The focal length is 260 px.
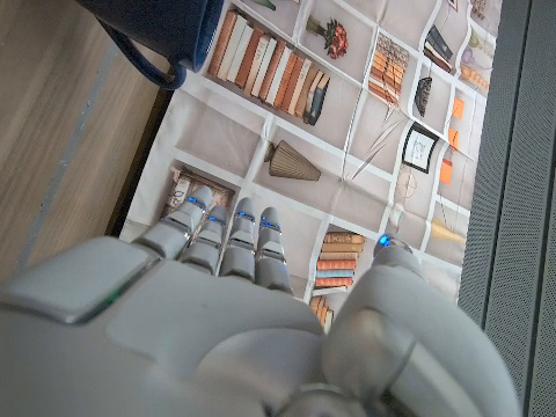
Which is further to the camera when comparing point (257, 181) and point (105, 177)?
point (257, 181)

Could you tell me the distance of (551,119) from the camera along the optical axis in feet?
4.014

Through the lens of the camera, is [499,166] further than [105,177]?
Yes

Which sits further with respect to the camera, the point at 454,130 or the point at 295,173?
the point at 454,130

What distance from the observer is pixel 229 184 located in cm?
54.0

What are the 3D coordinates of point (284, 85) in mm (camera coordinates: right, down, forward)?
(15, -253, 577)

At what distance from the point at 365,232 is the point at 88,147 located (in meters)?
0.558

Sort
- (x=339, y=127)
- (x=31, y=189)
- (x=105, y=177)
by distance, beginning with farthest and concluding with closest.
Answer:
(x=339, y=127), (x=105, y=177), (x=31, y=189)

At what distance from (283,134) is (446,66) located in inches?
22.58

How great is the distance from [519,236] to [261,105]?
138.4 cm

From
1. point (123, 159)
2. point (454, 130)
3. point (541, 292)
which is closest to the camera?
point (123, 159)

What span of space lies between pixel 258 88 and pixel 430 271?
0.616 meters

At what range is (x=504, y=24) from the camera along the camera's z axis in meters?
1.668

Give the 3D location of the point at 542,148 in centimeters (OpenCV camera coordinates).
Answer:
(129.6, -26.9, 121.9)

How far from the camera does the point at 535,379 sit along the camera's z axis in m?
0.975

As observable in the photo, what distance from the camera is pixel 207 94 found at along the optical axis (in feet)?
1.698

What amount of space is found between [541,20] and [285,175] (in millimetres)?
1964

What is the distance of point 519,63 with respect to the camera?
1.478m

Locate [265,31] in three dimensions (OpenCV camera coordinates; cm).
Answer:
(-2.5, -34.9, 56.0)

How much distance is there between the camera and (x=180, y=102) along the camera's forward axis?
50.2 centimetres

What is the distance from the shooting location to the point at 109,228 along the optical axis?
18.39 inches

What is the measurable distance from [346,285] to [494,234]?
3.858ft

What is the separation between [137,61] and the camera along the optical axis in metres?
0.241
